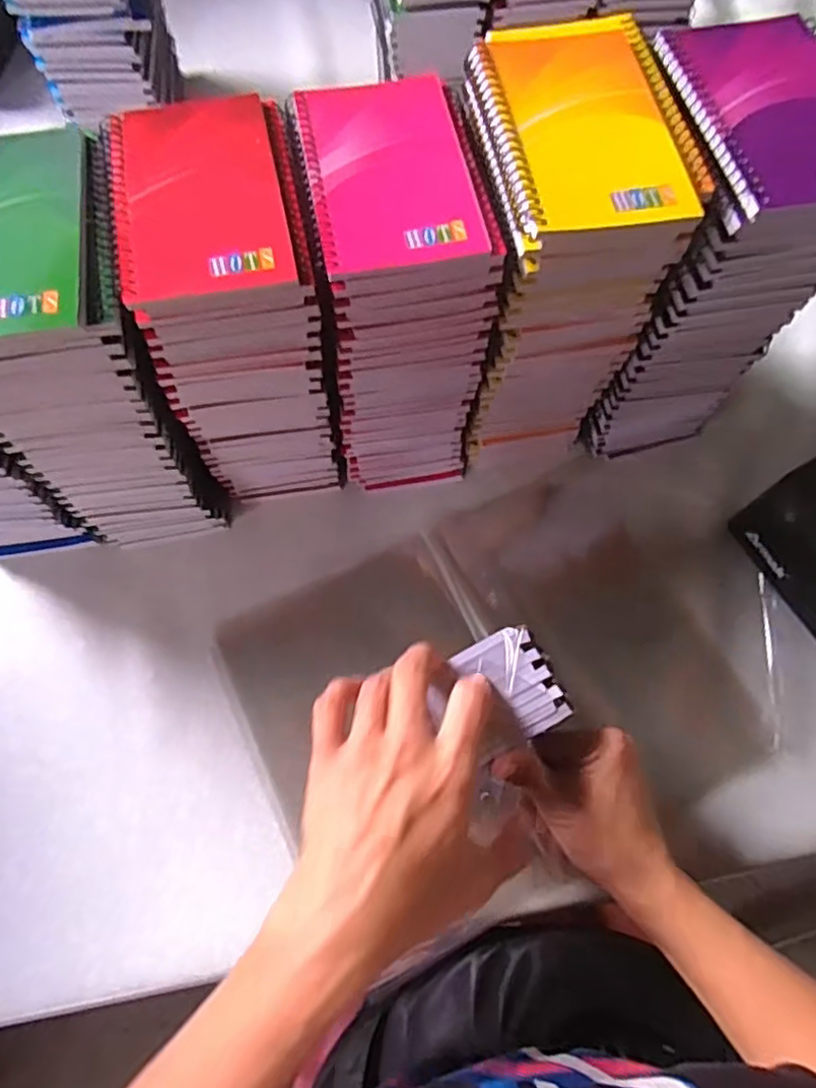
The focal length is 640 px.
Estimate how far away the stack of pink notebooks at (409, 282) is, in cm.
43.3
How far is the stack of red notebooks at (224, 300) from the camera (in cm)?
42.9
